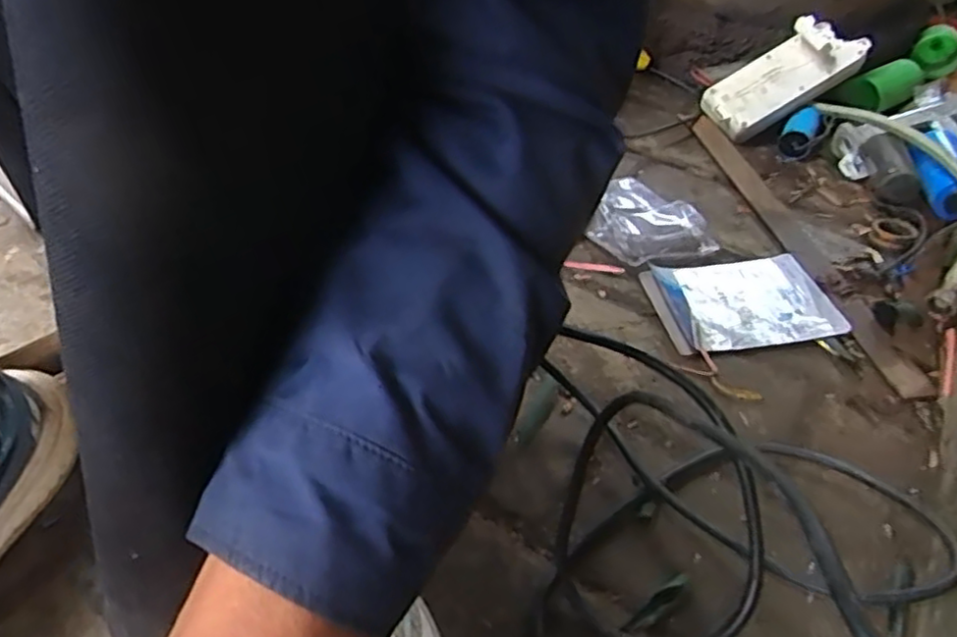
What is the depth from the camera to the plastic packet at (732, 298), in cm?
58.7
